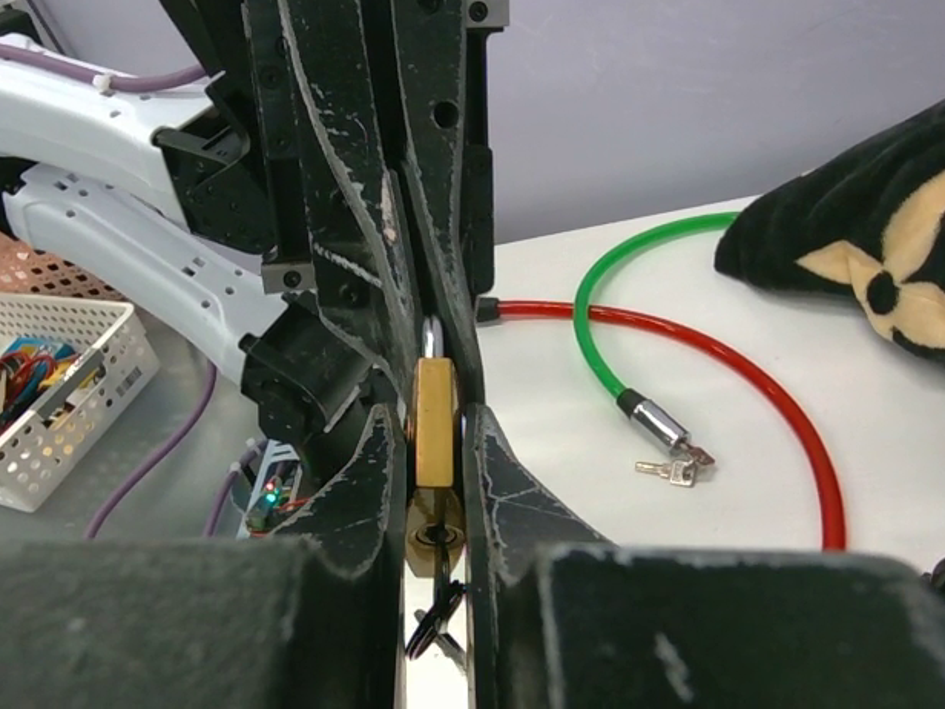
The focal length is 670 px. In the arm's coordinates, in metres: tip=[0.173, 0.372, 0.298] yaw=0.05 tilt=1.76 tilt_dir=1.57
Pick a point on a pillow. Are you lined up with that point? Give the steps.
Pillow: at (941, 226)
Where the gripper would land if lowered vertically: (440, 417)
Error right in the image: about 0.280 m
Error up in the image: about 0.261 m
Image right, in the arm's axes = (cos(yaw), sin(yaw)) = (cos(0.05), sin(0.05)) = (0.999, 0.050)
Image up, in the arm's axes = (-sin(yaw), cos(yaw)) = (-0.050, 0.999)
Move = error right * image right + error up * image up = 0.280 * (0.999, 0.050) + 0.261 * (-0.050, 0.999) = (0.267, 0.275) m
Target = tip + move = (0.173, 0.372) + (0.267, 0.275) = (0.440, 0.647) m
Distance to move = sqrt(0.267^2 + 0.275^2) = 0.383 m
Lined up (within 0.02 m)? 0.383 >= 0.02, so no
